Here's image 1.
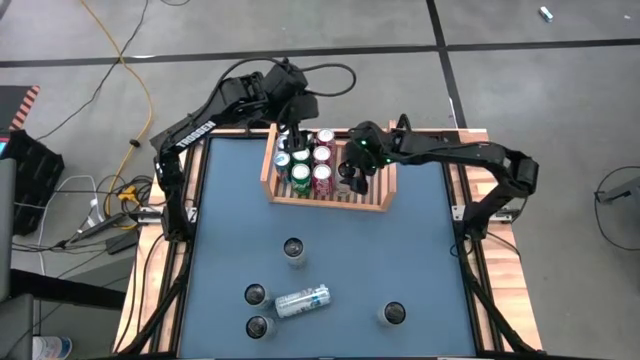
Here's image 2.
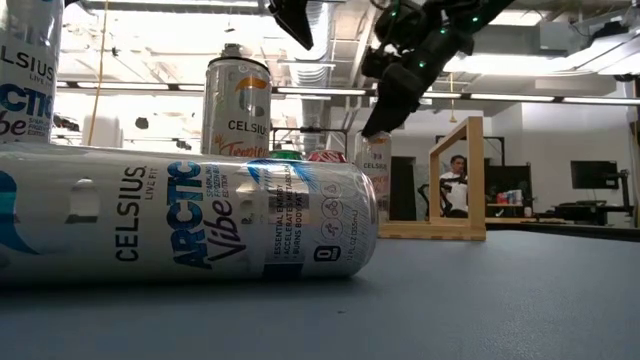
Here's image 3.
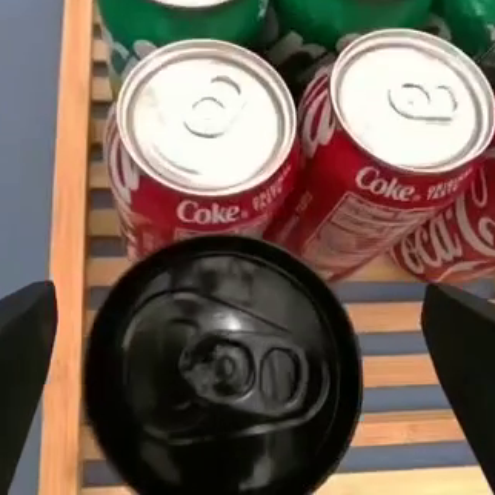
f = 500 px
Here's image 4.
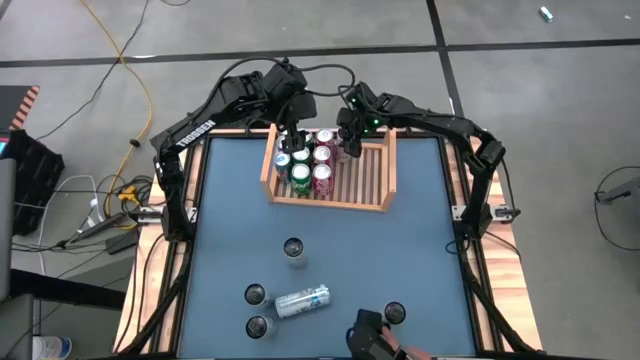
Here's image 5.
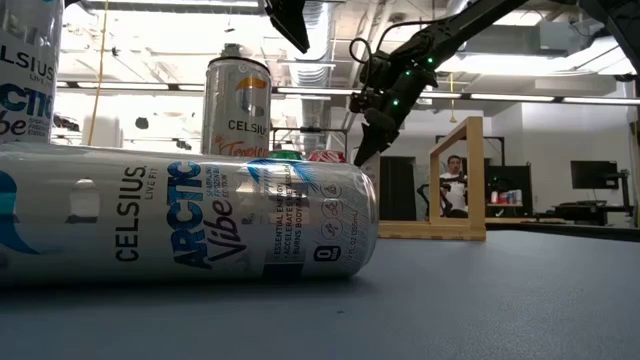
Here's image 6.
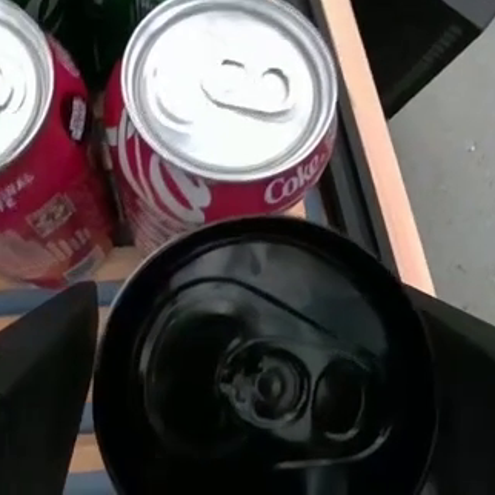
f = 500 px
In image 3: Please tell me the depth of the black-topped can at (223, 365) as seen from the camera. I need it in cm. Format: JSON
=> {"estimate_cm": 10.1}
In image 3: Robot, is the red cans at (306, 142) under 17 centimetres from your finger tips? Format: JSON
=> {"estimate": true}
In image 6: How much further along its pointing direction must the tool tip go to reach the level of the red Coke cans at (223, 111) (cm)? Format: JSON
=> {"estimate_cm": 3.0}
